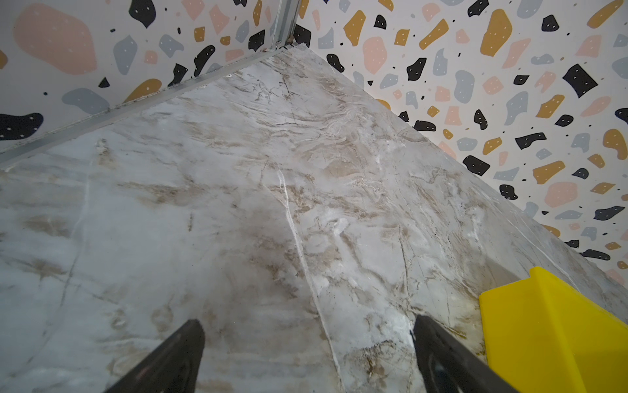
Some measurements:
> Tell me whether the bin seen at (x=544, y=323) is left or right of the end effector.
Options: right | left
right
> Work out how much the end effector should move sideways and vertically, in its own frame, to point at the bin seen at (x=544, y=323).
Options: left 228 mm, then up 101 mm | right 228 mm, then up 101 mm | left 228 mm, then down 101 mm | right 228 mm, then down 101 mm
right 228 mm, then down 101 mm
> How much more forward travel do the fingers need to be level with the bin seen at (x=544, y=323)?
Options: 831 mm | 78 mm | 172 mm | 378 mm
78 mm
